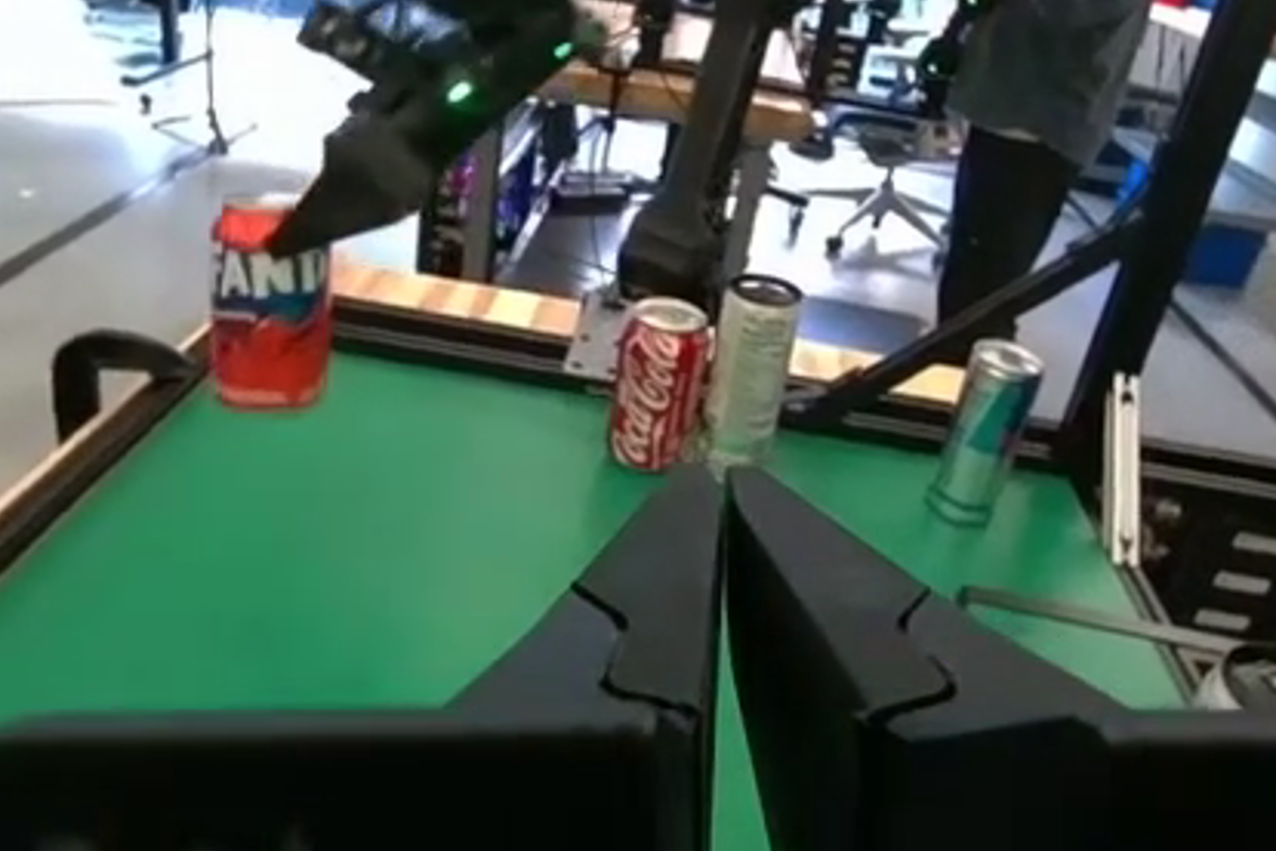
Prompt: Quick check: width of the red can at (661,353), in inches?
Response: 2.5 in.

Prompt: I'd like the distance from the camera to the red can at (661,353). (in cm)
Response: 72.9 cm.

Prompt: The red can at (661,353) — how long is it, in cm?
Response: 12.9 cm.

